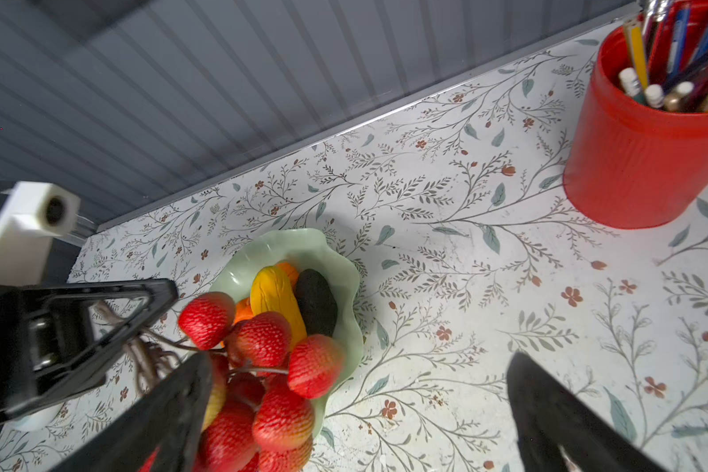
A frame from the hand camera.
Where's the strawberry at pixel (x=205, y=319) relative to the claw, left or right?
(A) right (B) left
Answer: (B) left
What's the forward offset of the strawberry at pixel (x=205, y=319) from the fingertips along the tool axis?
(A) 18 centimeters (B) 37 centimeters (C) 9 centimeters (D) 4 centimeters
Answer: (C) 9 centimeters
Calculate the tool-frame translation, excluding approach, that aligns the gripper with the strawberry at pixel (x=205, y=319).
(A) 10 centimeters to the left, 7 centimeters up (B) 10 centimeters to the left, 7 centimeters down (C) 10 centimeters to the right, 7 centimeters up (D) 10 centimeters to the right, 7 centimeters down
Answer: (B) 10 centimeters to the left, 7 centimeters down
